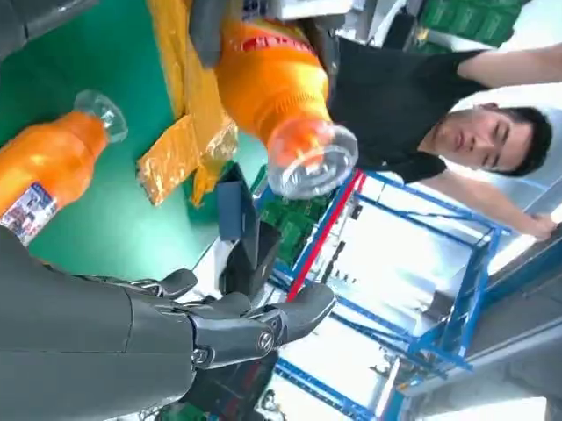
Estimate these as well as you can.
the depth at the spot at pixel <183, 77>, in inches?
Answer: About 21.6 inches.
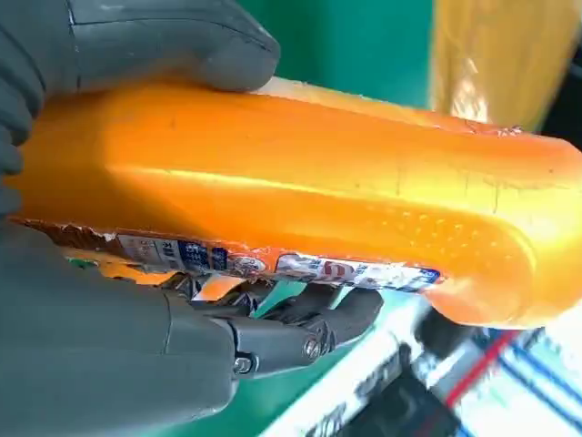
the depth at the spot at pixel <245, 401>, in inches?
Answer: About 24.6 inches.
